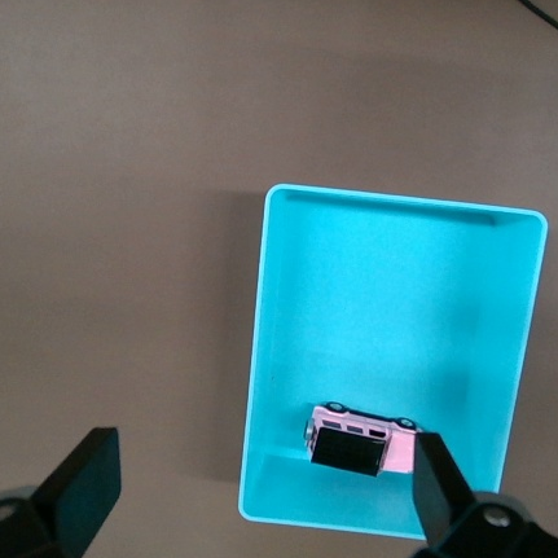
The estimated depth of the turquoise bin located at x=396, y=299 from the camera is 54 cm.
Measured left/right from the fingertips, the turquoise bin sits 11 cm to the right.
